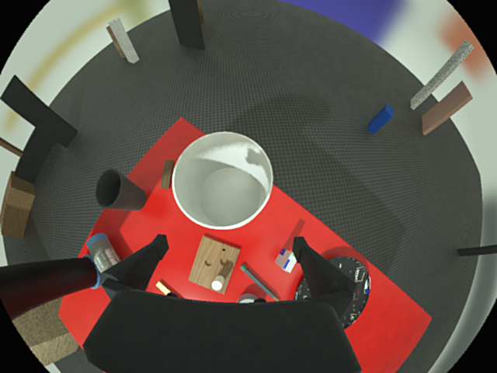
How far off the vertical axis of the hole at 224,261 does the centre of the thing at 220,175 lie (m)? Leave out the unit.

0.125

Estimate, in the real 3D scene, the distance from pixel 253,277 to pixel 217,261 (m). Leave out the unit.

0.073

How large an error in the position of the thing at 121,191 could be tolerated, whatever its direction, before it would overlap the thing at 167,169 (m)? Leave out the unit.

0.041

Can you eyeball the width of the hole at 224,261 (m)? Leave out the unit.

0.017

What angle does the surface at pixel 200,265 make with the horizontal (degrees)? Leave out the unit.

1

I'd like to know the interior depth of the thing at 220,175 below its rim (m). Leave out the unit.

0.122

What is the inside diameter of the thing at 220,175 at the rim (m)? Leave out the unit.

0.125

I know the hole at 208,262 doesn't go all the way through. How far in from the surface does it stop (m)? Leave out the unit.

0.004

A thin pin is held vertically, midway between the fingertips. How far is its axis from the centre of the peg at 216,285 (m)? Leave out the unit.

0.089

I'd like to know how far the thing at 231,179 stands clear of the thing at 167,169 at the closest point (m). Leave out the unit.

0.068

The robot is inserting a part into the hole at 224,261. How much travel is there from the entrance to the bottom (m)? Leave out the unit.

0.006

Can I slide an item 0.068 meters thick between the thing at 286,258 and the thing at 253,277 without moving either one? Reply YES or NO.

NO

